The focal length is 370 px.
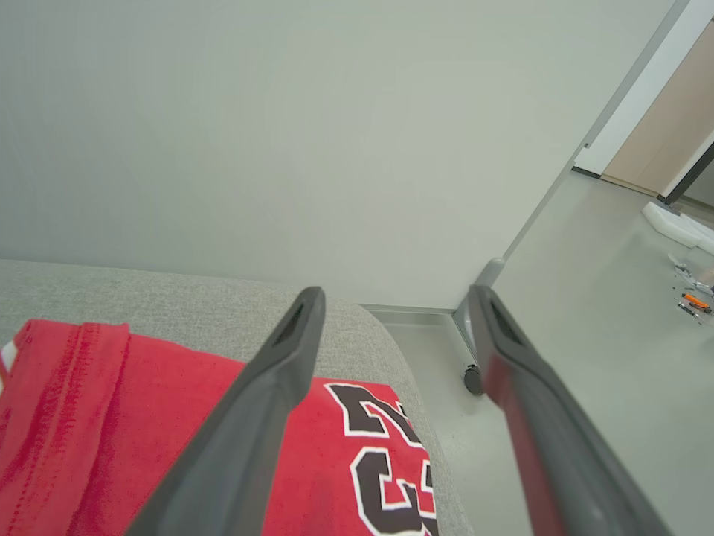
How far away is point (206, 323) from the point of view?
0.259m

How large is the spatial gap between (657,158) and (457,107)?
3046 mm

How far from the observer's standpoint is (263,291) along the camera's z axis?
315mm

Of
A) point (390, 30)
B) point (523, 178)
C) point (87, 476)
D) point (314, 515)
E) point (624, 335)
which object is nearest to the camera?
point (87, 476)

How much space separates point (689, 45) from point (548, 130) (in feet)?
8.521

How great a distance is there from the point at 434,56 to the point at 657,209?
8.203 ft

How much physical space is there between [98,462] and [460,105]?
1.754 ft

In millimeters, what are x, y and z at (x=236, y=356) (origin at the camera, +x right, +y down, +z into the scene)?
(-77, 57, 243)

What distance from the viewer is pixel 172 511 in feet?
0.176

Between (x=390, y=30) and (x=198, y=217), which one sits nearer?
(x=390, y=30)

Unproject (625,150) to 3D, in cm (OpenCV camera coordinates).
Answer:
(195.3, -86.0, 251.6)

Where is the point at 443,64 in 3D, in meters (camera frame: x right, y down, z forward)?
(0.113, -0.264, 0.468)

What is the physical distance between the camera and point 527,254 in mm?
1397

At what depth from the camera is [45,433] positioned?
0.137 m

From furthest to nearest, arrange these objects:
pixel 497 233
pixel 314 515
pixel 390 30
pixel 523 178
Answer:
pixel 497 233
pixel 523 178
pixel 390 30
pixel 314 515

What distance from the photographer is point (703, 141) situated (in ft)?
8.320

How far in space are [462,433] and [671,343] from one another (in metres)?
1.092

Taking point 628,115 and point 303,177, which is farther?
point 628,115

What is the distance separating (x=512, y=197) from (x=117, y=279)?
59.0 centimetres

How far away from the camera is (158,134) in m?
0.467

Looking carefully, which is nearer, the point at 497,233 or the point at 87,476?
the point at 87,476

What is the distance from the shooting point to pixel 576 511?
0.053 m

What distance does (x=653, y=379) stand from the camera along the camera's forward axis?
105.0cm
